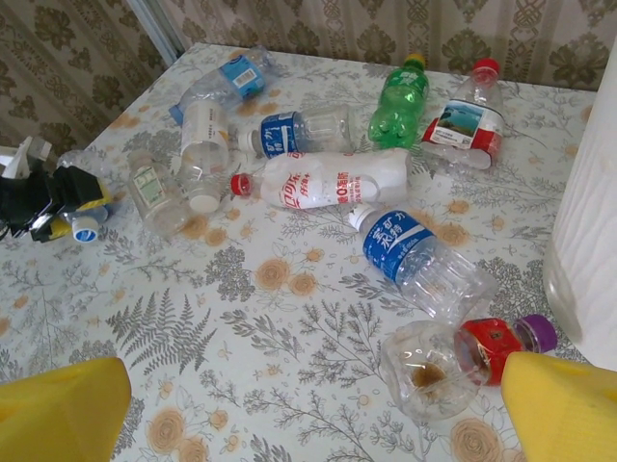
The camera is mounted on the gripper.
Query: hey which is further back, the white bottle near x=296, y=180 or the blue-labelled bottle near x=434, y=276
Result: The white bottle.
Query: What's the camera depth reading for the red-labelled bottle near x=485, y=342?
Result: 11.7 inches.
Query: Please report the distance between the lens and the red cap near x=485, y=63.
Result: 18.8 inches.
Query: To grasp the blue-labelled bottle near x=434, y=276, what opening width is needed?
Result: 2.3 inches.
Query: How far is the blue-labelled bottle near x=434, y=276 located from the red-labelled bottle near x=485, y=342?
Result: 2.6 inches.
